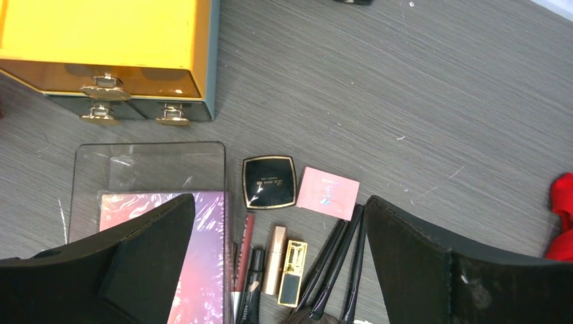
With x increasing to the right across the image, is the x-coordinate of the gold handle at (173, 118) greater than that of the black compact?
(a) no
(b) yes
a
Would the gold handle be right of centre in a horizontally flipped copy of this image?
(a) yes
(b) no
a
